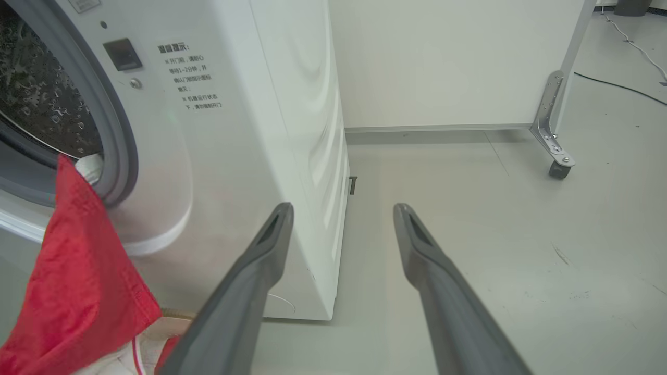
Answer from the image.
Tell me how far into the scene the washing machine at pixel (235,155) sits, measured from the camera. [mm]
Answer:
The depth is 207 mm.
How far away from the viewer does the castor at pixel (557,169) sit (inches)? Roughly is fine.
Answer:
The castor at pixel (557,169) sits about 24 in away.
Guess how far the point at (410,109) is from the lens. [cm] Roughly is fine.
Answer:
It's about 74 cm away.
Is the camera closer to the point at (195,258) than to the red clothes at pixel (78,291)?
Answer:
No
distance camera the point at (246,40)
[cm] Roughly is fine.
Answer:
It's roughly 17 cm from the lens.
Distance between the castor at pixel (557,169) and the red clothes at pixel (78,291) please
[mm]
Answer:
They're about 908 mm apart.
